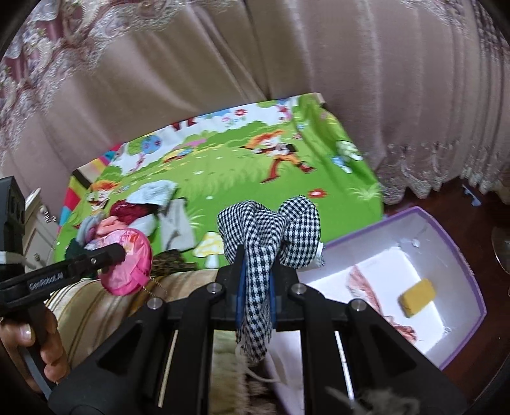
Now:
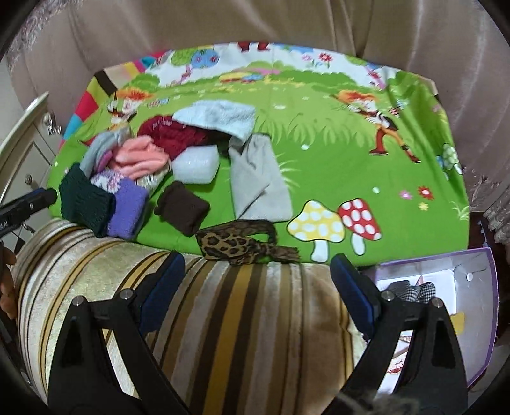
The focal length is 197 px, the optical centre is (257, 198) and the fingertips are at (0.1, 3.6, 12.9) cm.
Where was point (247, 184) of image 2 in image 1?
[166, 232]
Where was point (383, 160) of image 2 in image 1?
[274, 183]
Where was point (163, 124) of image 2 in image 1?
[122, 206]
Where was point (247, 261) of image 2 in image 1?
[164, 273]
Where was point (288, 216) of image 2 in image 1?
[193, 245]
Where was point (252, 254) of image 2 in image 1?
[168, 269]
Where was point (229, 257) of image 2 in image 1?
[154, 272]
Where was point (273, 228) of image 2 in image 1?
[179, 253]
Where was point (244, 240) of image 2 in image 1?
[160, 262]
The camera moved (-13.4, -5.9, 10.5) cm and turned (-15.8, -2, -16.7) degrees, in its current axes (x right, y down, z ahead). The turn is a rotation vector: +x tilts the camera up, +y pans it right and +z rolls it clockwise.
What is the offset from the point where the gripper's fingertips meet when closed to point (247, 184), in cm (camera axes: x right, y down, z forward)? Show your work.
In image 1: (166, 232)
Lens distortion: too large to triangulate
Estimated depth: about 21.1 cm
Right of the camera = (x - centre x) * depth / focal length = (247 - 257) * 21.1 / 197 = -1.1 cm
Down from the camera = (y - centre y) * depth / focal length = (184 - 198) * 21.1 / 197 = -1.5 cm
Offset = (right, down, depth) - fingertips = (-1.1, -1.5, 21.1) - (0.1, 3.6, 12.9) = (-1.2, -5.1, 8.2) cm
Between the fingers? no
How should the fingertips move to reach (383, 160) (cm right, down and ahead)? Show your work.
In image 1: (274, 183)
Lens distortion: too large to triangulate
Estimated depth: about 26.1 cm
Right of the camera: about 20.0 cm
Down from the camera: about -6.0 cm
Offset = (right, down, depth) - fingertips = (20.0, -6.0, 26.1) - (0.1, 3.6, 12.9) = (19.9, -9.6, 13.2) cm
Between the fingers? no
